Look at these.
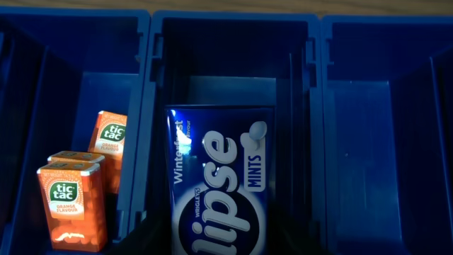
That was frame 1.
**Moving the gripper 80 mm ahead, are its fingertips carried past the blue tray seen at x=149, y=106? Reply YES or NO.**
YES

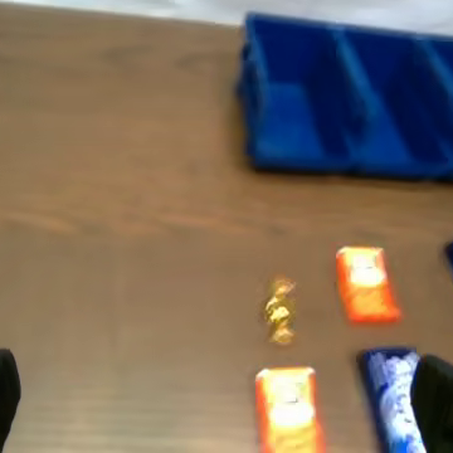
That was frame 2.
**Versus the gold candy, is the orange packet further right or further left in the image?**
Right

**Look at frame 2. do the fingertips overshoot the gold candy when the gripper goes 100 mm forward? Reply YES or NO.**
NO

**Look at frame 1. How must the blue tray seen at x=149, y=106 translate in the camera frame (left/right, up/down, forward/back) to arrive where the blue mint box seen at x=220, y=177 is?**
Right 40 mm, down 28 mm, back 55 mm

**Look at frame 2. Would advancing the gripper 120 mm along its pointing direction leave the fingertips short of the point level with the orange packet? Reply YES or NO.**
YES

